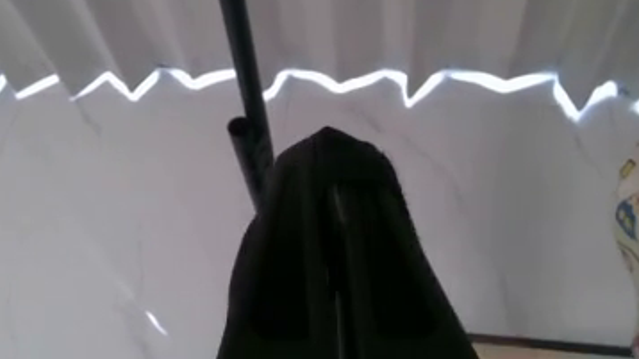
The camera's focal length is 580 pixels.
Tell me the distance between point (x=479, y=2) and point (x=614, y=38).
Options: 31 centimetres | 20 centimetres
31 centimetres
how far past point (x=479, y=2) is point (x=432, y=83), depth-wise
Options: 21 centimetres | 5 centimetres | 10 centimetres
21 centimetres
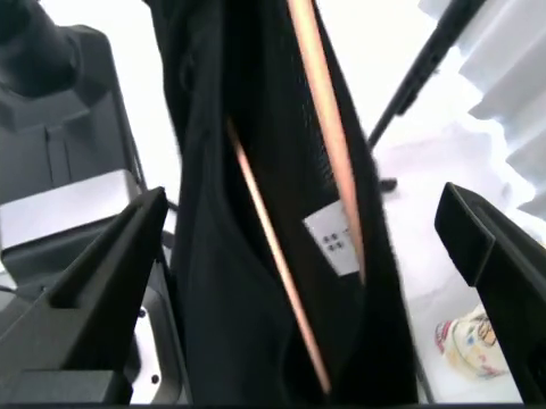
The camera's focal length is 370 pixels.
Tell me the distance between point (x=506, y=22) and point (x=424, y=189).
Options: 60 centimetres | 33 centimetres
60 centimetres
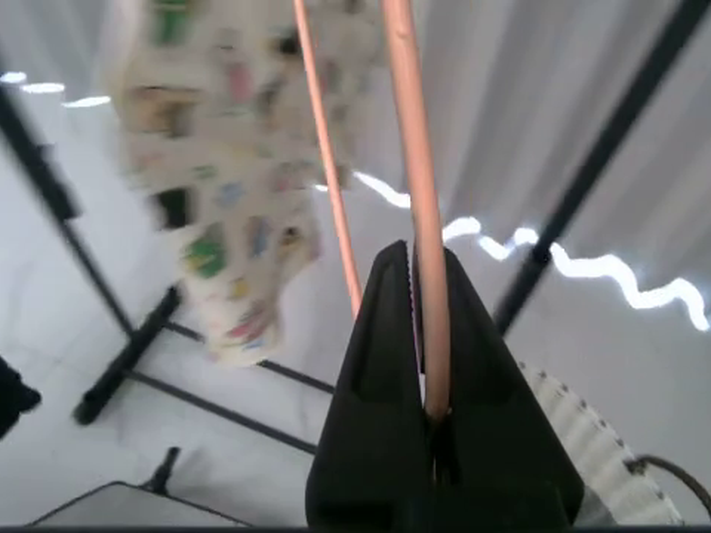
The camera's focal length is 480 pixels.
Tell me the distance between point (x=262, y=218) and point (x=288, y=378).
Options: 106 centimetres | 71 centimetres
71 centimetres
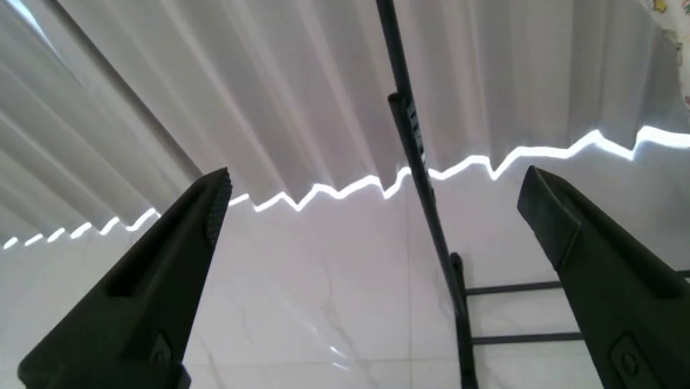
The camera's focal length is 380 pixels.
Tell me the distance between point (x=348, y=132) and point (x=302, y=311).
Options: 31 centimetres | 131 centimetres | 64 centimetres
64 centimetres
